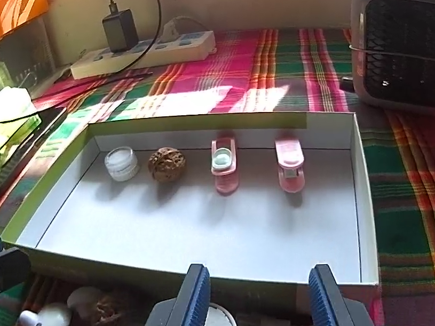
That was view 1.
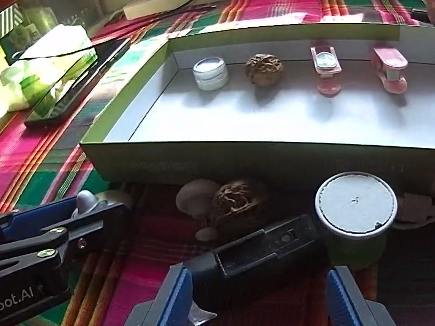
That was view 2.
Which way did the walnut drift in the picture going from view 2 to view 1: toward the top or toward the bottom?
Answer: toward the bottom
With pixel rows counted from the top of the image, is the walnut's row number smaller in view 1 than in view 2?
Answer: no
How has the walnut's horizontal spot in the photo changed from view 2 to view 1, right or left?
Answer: left
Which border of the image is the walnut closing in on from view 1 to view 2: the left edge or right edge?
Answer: right edge
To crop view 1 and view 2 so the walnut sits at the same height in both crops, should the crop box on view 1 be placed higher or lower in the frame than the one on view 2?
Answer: lower
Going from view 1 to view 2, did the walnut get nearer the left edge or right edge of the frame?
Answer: right edge
